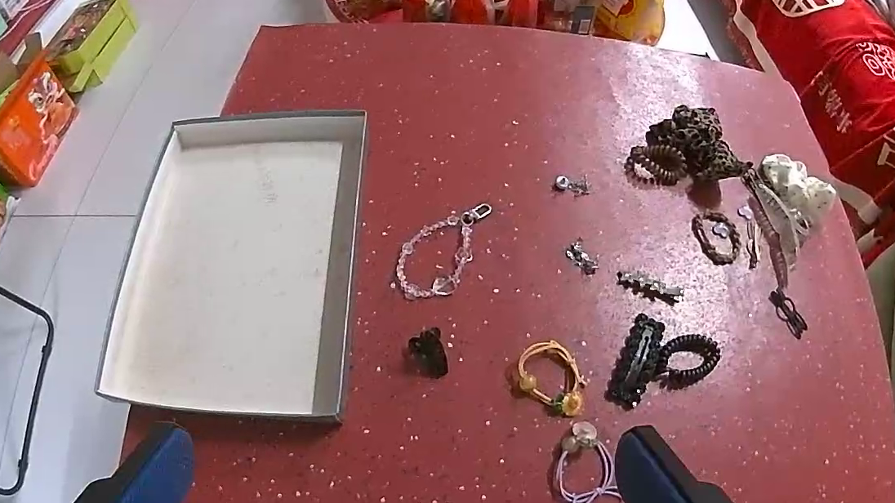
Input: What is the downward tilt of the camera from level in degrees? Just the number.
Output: 60
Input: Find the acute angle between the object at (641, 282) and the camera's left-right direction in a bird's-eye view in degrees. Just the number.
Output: 23
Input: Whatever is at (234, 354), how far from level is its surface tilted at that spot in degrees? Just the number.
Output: 1
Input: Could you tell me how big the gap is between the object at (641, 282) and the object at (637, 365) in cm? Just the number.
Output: 2.3
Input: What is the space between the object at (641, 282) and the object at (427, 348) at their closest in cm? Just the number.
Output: 16.6
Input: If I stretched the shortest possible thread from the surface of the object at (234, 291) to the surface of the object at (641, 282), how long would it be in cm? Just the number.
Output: 23.0
